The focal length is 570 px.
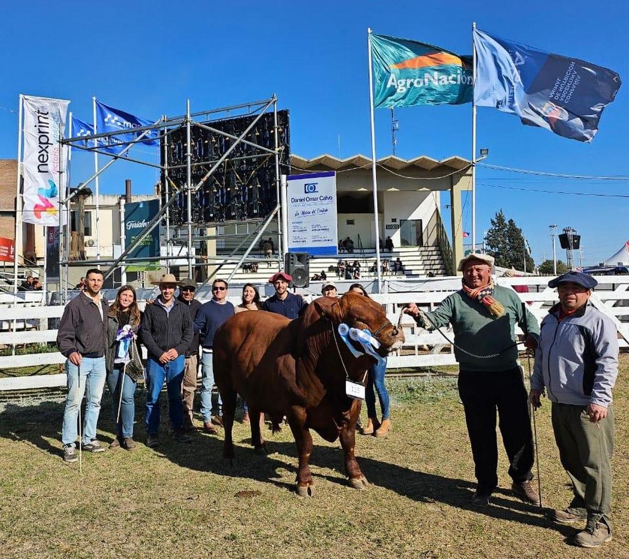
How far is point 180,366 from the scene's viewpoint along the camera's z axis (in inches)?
265

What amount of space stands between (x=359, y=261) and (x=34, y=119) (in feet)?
60.4

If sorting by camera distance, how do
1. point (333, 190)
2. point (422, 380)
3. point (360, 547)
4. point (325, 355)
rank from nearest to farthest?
point (360, 547) → point (325, 355) → point (422, 380) → point (333, 190)

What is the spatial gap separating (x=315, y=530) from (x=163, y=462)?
236cm

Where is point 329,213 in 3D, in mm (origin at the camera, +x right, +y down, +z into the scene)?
(385, -1642, 14102)

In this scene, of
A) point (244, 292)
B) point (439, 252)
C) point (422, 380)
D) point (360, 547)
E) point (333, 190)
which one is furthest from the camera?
point (439, 252)

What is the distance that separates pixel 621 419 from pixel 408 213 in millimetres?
29202

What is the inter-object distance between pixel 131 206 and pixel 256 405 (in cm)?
1647

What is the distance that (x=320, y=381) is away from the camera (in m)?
4.89

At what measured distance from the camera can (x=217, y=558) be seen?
3.70 metres

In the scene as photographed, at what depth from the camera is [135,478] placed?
5348 mm

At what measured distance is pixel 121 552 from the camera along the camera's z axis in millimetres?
3811

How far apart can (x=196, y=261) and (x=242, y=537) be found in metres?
16.8

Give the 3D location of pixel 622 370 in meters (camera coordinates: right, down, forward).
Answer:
(5.25, 1.55, 9.65)

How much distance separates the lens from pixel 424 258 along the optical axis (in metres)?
33.1

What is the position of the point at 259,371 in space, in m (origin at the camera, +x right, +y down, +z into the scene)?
(-0.52, 0.87, 5.39)

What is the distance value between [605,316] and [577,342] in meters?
0.25

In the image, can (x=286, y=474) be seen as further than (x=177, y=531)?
Yes

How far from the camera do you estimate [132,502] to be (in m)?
4.71

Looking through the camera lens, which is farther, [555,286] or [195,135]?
[195,135]

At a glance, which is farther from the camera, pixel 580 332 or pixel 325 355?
pixel 325 355

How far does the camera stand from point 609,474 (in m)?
3.81

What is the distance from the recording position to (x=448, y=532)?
3990mm
